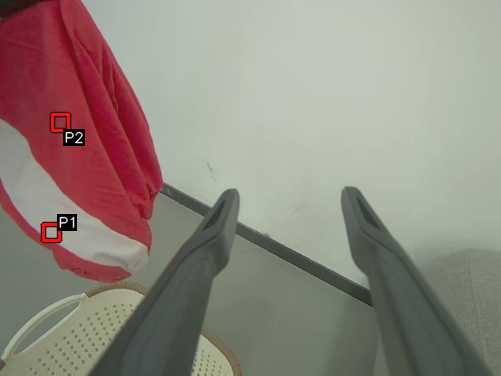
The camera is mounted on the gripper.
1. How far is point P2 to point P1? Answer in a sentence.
I'd say 3.0 inches.
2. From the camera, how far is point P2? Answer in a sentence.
The camera is 7.2 inches from point P2.
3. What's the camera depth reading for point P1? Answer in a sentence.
It's roughly 7.4 inches from the lens.
